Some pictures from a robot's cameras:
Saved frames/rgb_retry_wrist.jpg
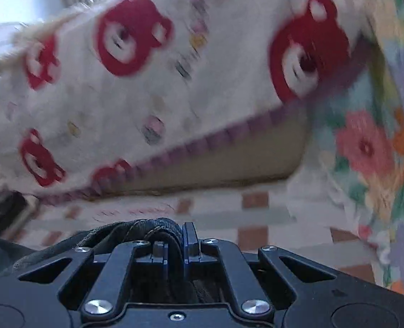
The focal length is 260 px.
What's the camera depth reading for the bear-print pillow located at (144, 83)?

66.1 cm

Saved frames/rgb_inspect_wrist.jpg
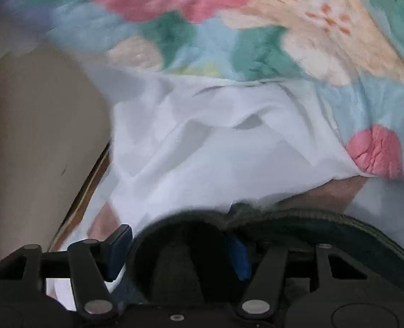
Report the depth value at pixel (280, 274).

7.2 cm

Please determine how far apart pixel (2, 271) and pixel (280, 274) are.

8.7 cm

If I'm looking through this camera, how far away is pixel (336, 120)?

14.6 cm

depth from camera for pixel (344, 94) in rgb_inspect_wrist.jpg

13.8 cm

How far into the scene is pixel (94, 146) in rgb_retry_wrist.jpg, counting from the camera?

78.7 cm

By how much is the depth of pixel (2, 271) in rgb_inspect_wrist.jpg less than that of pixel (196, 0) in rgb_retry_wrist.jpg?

48.2 cm

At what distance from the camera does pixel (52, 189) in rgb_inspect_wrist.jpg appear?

31.6 cm

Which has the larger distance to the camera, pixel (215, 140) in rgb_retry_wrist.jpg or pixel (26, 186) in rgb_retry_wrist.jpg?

pixel (26, 186) in rgb_retry_wrist.jpg

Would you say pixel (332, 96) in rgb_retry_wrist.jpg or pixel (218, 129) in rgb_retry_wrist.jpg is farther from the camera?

pixel (218, 129) in rgb_retry_wrist.jpg

